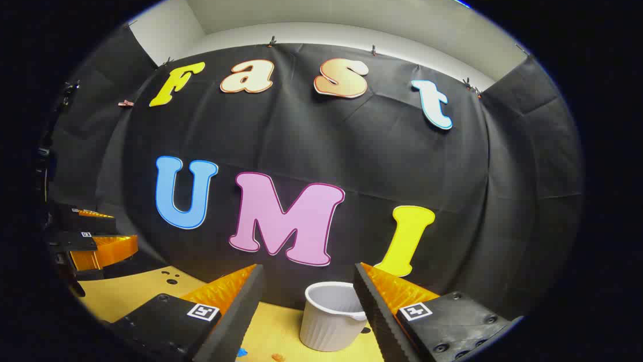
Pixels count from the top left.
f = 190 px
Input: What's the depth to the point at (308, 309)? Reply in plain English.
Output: The distance from the camera to the point at (308, 309) is 382 mm.
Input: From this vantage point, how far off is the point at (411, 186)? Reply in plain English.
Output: Relative to the camera, the point at (411, 186) sits at a depth of 597 mm.
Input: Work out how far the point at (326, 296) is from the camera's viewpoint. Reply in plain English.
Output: In this image, the depth of the point at (326, 296) is roughly 519 mm.
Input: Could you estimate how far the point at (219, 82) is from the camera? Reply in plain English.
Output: The distance from the camera to the point at (219, 82) is 639 mm.
